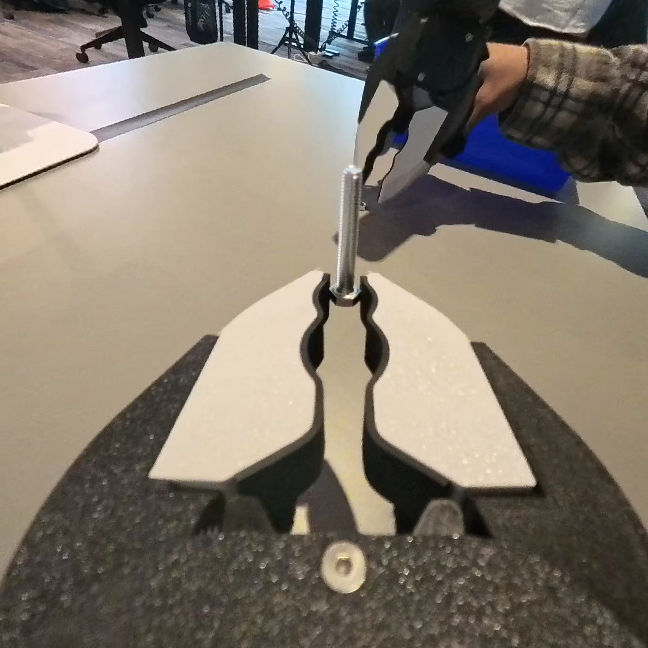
**distance from camera to the surface at (606, 586)? Use millimeters. Tell me briefly.**
51 millimeters from the camera.

**Range to the surface at (435, 383)? Use millimeters. Tell me briefly.**
Depth: 82 millimeters.

**Compute the depth of the surface at (242, 254) in camera coordinates. Use millimeters. Tell me briefly.**
About 296 millimeters.

**At what distance from the camera does the surface at (620, 281) appear? Use millimeters. Tell me briefly.**
Around 339 millimeters.

**From the camera's viewpoint, is the surface at (137, 305) closer in than the surface at (431, 203)? Return a boolean.**
true

